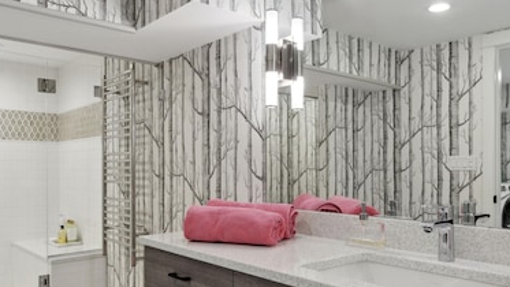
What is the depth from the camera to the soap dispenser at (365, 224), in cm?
170.4
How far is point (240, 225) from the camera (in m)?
1.671
